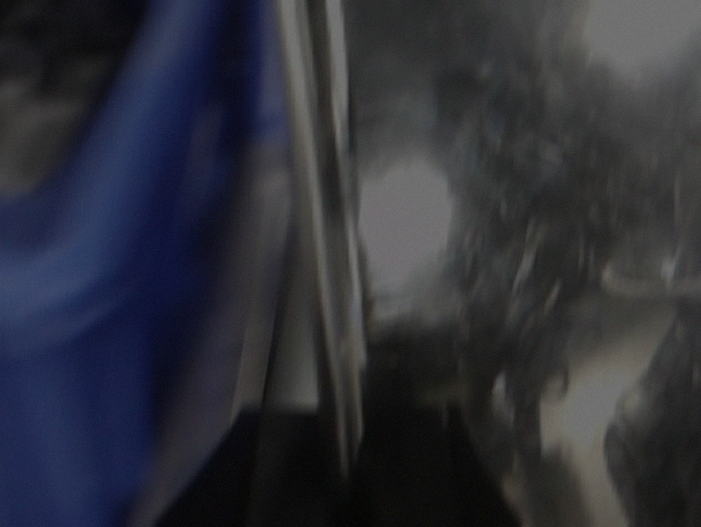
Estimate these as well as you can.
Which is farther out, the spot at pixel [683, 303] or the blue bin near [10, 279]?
the blue bin near [10, 279]
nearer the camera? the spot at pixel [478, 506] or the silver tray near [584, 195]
the spot at pixel [478, 506]
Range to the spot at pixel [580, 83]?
13.1cm
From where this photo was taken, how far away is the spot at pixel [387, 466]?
9.6cm
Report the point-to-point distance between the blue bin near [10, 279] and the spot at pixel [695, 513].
18.3cm
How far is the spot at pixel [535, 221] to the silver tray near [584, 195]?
1.0cm
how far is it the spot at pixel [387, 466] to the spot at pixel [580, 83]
7.1cm
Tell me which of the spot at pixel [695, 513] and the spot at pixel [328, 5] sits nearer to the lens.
the spot at pixel [328, 5]
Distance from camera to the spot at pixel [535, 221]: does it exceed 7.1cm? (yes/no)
yes
